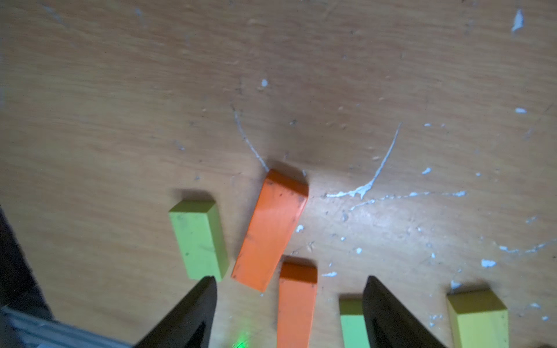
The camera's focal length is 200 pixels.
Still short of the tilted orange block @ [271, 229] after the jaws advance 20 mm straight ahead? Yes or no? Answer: yes
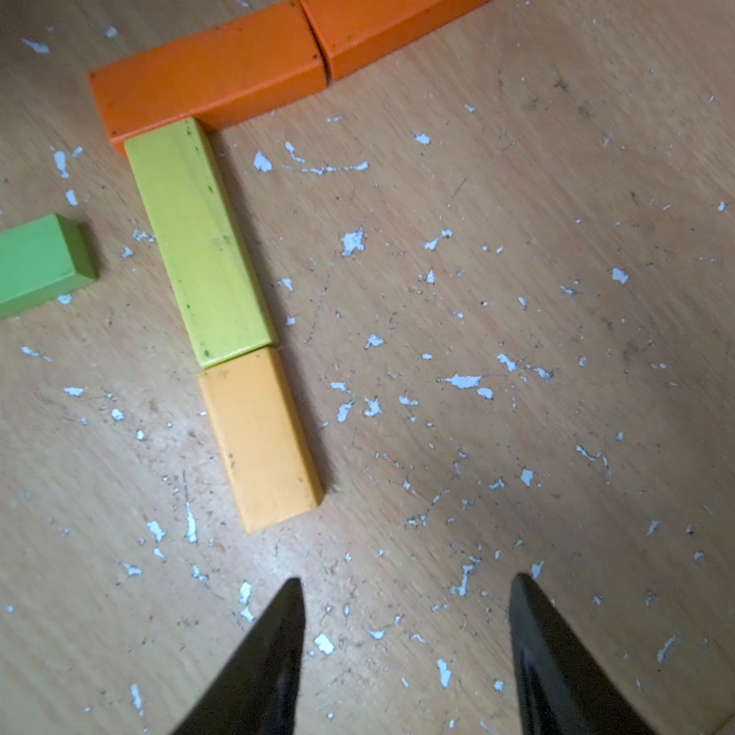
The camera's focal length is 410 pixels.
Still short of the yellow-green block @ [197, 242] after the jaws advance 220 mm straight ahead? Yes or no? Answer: no
